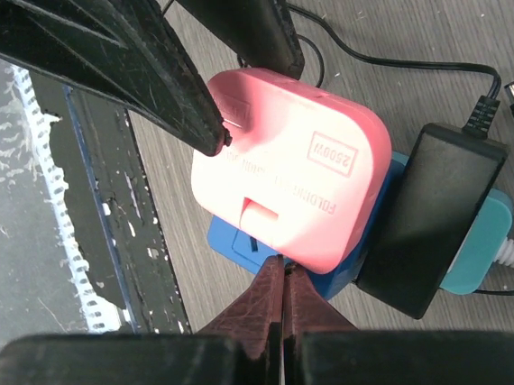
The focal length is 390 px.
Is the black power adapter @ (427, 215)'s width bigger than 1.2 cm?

Yes

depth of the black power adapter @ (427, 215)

Looks like 14.0 cm.

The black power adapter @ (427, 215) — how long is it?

Around 7.7 cm, longest side.

